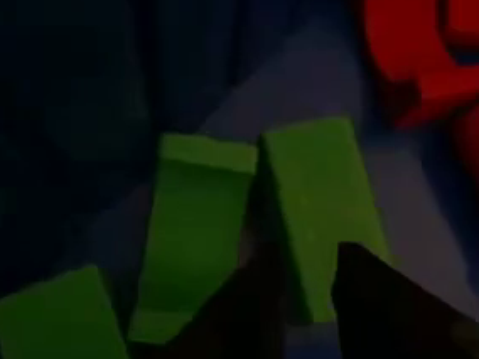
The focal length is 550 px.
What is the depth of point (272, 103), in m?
0.206
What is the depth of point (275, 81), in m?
0.209
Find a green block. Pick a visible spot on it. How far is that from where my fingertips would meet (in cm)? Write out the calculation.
Where the fingertips would meet: at (314, 266), depth ≈ 11.0 cm
Green block: at (51, 321), depth ≈ 15.1 cm
Forward = object depth - fingertip depth = 15.1 - 11.0 = 4.1 cm
Right of the fingertips ≈ -6.9 cm
Down from the fingertips ≈ 2.3 cm
Total distance = sqrt(forward^2 + right^2 + down^2) = sqrt(4.1^2 + (-6.9)^2 + 2.3^2) = 8.3 cm
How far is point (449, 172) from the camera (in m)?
0.209
